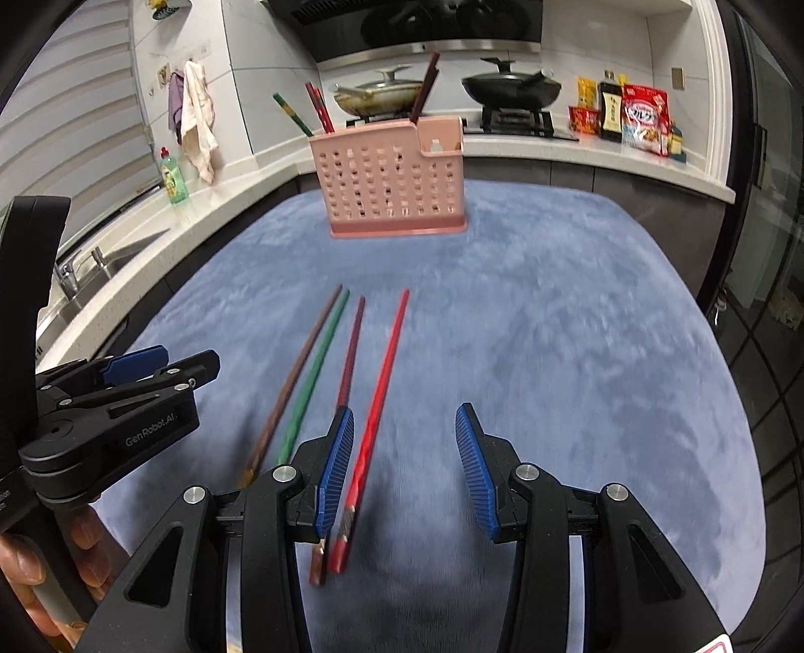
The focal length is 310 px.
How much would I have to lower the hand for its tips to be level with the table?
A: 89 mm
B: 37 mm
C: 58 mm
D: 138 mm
C
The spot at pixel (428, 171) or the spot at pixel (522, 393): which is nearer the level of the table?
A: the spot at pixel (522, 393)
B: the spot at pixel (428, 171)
A
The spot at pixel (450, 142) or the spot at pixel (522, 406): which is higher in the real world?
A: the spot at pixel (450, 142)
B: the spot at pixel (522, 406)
A
